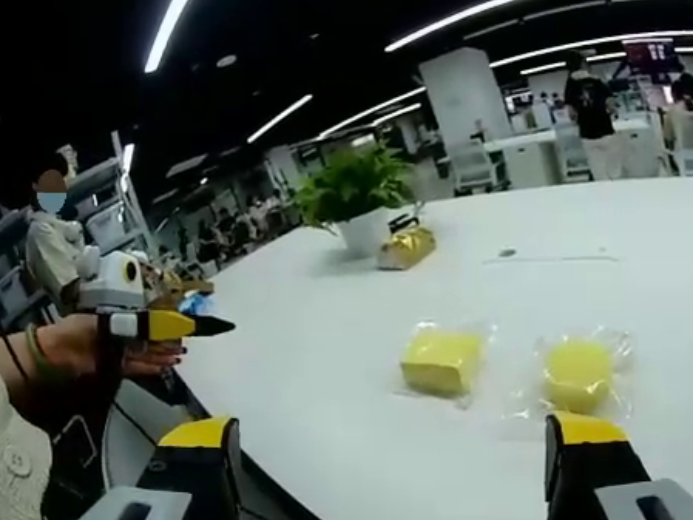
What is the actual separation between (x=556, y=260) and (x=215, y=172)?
6.036 m

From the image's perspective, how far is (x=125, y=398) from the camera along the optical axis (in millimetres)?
345

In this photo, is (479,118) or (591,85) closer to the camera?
(591,85)

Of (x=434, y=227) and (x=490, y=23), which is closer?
(x=434, y=227)

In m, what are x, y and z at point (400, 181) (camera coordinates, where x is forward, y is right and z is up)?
(0.941, 0.156, 0.235)

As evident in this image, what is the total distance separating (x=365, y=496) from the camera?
25.8cm

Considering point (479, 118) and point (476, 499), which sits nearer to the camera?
point (476, 499)

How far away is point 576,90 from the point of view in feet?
6.433

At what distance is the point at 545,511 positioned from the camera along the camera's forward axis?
0.535 feet

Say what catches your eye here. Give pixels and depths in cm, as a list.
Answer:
- square block (440, 363): 34.8 cm
- round block (576, 372): 24.1 cm

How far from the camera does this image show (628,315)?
305 mm

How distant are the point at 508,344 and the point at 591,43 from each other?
20.837 ft

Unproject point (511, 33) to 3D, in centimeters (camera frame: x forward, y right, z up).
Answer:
(417.6, 270.6, 410.2)

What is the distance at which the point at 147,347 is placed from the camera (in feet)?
1.058

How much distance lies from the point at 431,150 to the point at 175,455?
5625 mm

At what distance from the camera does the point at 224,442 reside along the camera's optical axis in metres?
0.087

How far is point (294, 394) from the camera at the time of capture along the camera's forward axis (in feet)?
1.545

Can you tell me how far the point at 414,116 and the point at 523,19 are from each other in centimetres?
262.3
